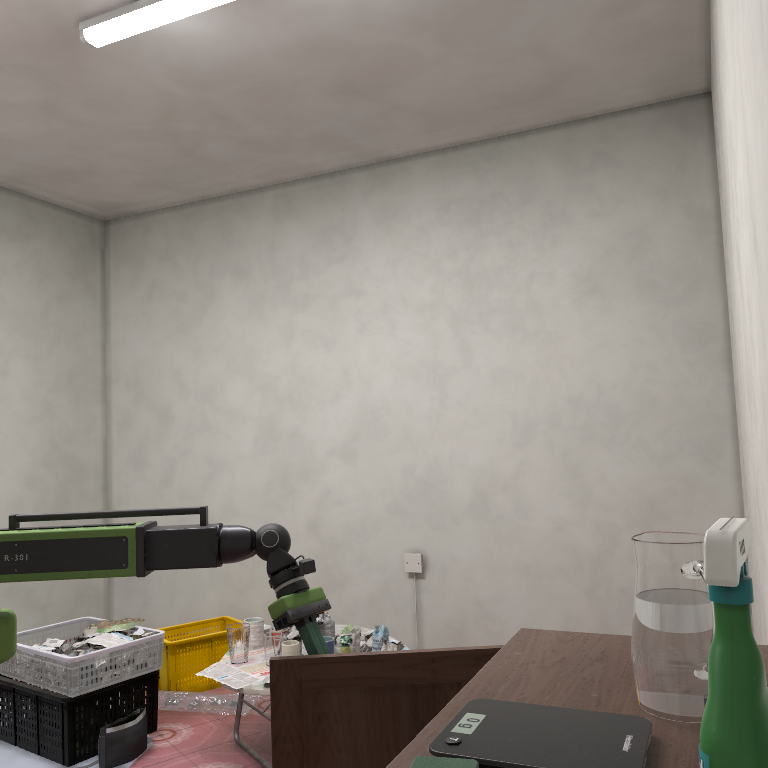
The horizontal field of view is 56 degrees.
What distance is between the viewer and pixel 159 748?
2.80 metres

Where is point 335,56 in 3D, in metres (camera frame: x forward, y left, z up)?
(2.743, 0.183, 1.236)

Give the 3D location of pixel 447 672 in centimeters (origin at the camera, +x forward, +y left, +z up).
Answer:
(127.8, -11.2, -50.7)

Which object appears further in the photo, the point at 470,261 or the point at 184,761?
the point at 470,261

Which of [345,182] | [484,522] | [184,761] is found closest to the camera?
[184,761]

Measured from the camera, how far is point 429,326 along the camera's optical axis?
3631 mm

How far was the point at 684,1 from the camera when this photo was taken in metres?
2.48

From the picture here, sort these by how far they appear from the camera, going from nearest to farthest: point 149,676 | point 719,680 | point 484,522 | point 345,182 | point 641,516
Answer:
point 719,680, point 149,676, point 641,516, point 484,522, point 345,182

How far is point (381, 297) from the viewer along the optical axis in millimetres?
3750

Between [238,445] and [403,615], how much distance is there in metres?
1.30

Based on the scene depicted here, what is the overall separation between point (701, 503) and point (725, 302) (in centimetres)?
85.7

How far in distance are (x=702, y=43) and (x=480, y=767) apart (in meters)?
2.84

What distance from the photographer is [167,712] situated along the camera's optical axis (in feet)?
10.45

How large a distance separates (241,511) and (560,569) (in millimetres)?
1760

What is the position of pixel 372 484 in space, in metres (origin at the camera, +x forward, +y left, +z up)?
(3.714, 0.059, -0.514)

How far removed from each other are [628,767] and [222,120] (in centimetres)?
311.7

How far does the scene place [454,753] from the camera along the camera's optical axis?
2.508 ft

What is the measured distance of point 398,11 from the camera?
97.28 inches

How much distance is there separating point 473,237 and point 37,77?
78.18 inches

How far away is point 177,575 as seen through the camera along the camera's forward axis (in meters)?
4.20

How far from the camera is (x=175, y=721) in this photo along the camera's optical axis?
10.088ft

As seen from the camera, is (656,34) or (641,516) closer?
(656,34)

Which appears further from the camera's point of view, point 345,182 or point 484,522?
point 345,182
